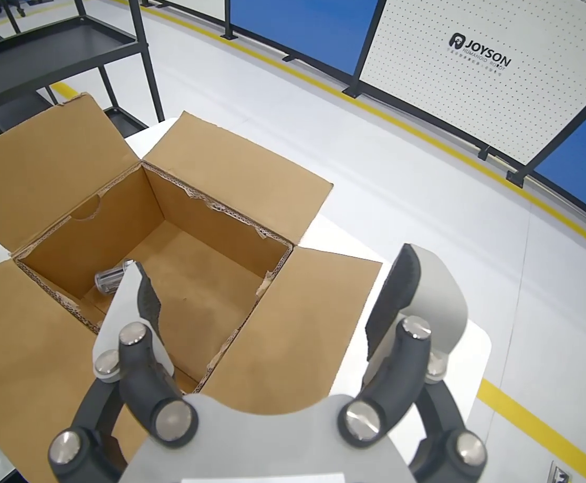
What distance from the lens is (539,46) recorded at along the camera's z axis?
1.401m

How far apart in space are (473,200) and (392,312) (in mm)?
2002

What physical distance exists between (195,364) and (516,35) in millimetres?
2367

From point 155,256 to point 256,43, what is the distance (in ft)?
9.540

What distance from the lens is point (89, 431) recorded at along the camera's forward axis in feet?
0.219

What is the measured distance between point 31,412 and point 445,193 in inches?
77.96

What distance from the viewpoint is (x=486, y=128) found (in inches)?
74.04

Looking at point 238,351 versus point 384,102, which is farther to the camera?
point 384,102

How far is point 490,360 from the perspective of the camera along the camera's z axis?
112.9 cm

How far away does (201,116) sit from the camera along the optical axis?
171.4 cm

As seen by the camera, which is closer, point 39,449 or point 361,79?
point 39,449

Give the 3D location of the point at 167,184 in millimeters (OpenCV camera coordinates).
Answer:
(-212, -91, 413)

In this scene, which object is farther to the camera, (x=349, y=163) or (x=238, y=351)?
(x=349, y=163)

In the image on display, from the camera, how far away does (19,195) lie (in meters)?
0.300

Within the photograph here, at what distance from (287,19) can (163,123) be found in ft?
7.322

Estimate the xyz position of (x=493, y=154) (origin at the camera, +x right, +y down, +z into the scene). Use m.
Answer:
(1.566, -0.671, 1.960)

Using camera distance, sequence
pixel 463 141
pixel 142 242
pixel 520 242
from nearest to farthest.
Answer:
1. pixel 142 242
2. pixel 520 242
3. pixel 463 141

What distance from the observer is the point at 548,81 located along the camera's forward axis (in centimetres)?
148.3

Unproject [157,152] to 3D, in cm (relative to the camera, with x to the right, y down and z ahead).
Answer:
(-23.1, -14.7, 41.4)

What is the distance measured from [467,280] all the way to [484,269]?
16.0 centimetres

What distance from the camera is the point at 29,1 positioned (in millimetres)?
2321

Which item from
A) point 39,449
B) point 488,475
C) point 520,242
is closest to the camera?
point 39,449

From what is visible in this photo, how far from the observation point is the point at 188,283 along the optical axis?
46.6cm
